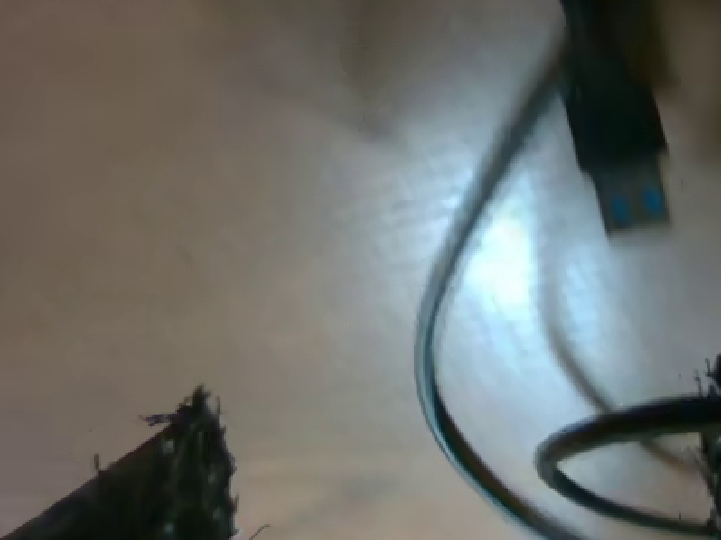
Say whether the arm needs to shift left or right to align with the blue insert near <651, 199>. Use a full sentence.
To grasp the blue insert near <651, 199>, the jaws have to slide right.
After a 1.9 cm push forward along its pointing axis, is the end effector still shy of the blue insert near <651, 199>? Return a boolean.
true
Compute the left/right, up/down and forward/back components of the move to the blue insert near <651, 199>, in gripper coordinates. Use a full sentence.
Measured from the fingertips in the gripper frame, the blue insert near <651, 199> lies 4.4 cm to the right, 2.5 cm up and 4.6 cm forward.
